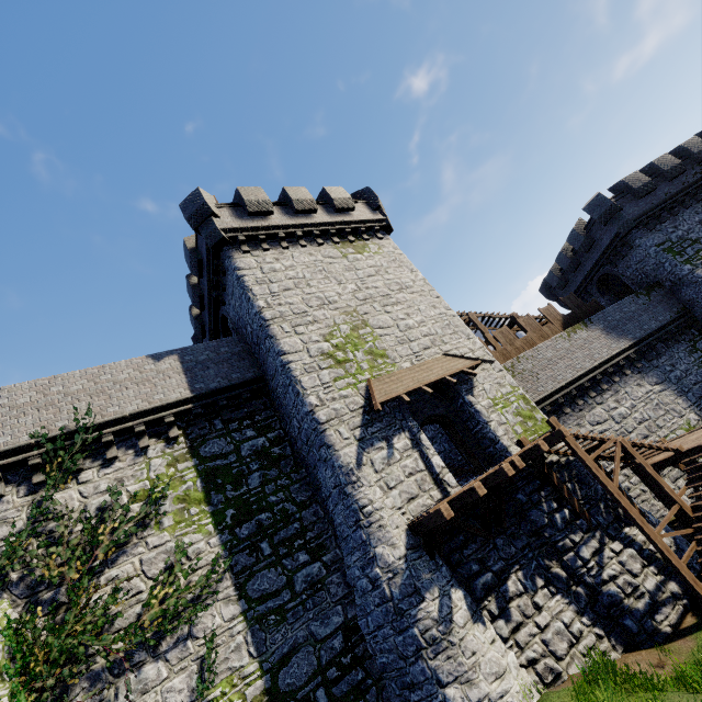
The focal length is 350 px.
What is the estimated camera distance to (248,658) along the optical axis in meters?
10.2

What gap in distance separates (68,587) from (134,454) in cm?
403

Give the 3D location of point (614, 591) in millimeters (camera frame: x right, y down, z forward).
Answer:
(8085, 7379, 10758)

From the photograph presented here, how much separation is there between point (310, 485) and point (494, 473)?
267 inches

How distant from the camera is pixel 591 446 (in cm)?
1350

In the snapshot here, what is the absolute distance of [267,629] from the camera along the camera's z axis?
1069cm

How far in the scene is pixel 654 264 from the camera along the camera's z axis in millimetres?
23234

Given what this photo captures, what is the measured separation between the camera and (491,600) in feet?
34.3

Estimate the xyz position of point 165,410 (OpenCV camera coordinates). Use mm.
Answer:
(-7138, 2295, 13477)

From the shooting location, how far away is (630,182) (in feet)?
78.0

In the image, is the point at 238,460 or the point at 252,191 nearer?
the point at 238,460

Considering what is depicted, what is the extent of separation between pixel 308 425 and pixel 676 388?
834 inches

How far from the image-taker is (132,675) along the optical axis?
368 inches

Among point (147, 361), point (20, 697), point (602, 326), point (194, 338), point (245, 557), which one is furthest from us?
point (194, 338)

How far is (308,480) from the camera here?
45.2 feet

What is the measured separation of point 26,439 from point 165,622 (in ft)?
24.2

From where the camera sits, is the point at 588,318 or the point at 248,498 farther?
the point at 588,318

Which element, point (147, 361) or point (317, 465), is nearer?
point (317, 465)

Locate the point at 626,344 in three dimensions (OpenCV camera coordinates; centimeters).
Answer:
(1621, -35, 2062)

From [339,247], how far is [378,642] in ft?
53.9

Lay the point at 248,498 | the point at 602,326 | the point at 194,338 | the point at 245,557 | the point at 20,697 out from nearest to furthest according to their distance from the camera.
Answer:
the point at 20,697
the point at 245,557
the point at 248,498
the point at 602,326
the point at 194,338

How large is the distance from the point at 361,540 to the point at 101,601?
7.61m

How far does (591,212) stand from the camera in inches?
955
